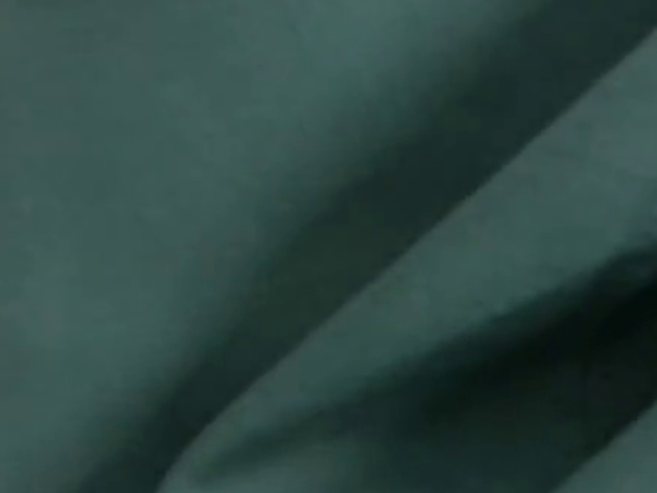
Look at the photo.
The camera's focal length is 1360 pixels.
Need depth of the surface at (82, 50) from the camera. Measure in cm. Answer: 15.0
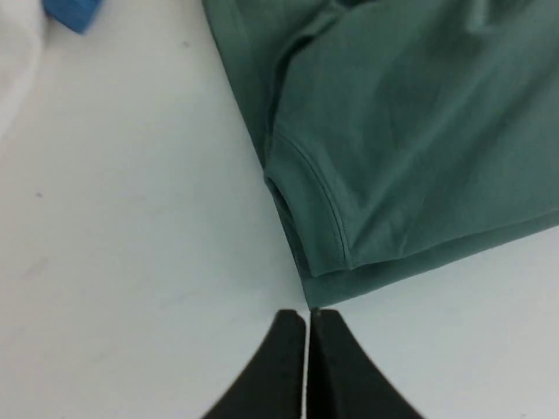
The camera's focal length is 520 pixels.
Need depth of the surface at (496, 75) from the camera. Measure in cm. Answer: 30.0
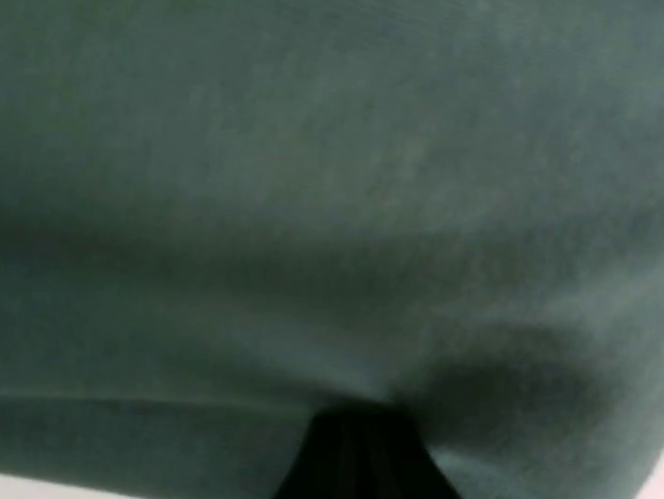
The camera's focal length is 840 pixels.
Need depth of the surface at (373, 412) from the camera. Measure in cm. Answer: 11.6
